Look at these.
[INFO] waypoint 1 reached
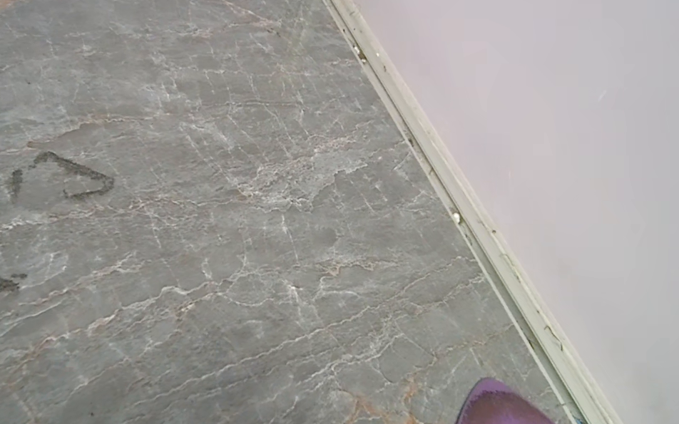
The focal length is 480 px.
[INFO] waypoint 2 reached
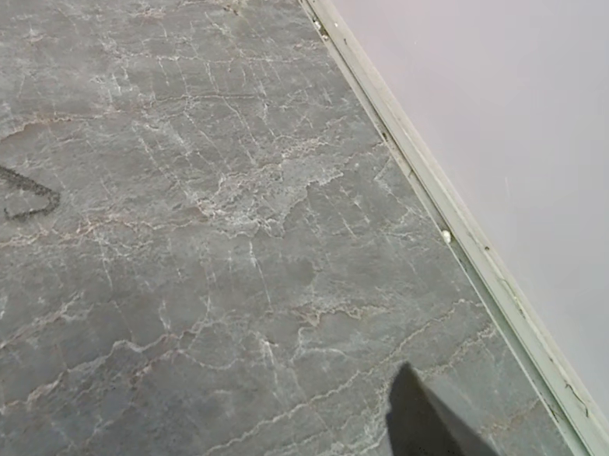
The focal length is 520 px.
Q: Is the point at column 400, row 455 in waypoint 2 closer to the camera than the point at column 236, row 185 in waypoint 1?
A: yes
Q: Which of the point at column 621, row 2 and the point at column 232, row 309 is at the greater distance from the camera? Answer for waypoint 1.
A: the point at column 621, row 2
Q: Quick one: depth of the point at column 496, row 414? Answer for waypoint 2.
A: 11.2 inches
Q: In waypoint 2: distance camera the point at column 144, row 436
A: 7.9 inches
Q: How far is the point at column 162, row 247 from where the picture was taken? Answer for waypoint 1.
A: 9.3 inches
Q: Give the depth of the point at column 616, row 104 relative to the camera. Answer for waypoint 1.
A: 13.0 inches
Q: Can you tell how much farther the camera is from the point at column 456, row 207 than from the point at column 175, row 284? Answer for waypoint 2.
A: 7.6 inches
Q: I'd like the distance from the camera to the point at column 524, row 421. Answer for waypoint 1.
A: 9.3 inches
